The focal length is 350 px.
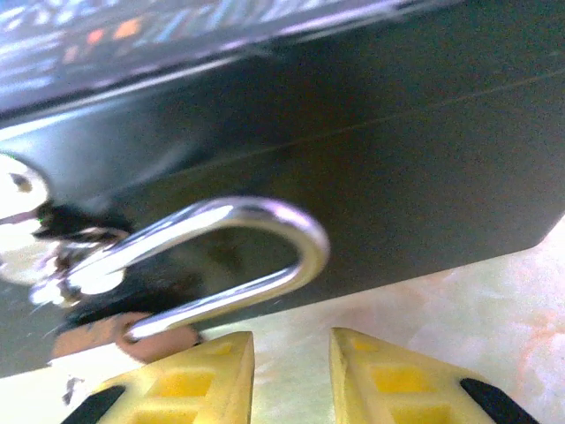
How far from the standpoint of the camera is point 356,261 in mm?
89

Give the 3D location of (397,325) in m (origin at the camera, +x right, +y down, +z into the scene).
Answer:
(0.033, 0.033, 0.100)

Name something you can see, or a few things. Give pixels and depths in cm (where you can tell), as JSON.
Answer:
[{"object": "Starry-Night-printed tin", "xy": [371, 132], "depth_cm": 5.4}, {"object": "padlock", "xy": [309, 252]}]

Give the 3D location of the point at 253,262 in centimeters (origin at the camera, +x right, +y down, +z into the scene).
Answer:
(-0.7, 1.1, 7.6)

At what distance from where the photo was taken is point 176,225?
0.059m

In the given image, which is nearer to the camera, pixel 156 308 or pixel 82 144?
pixel 82 144

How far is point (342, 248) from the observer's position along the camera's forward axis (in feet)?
0.268

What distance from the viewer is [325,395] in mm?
93

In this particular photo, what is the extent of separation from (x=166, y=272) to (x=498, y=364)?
0.088 m

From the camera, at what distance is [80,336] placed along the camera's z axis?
0.247 ft

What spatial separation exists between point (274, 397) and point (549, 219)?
88 millimetres

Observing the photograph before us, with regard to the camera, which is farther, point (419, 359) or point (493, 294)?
point (493, 294)

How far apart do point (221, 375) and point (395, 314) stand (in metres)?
0.057

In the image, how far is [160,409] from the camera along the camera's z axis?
5.8 centimetres

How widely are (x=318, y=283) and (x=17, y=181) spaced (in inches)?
2.78

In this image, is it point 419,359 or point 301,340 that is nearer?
point 419,359

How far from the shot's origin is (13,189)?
1.92 inches

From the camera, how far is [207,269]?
75 mm
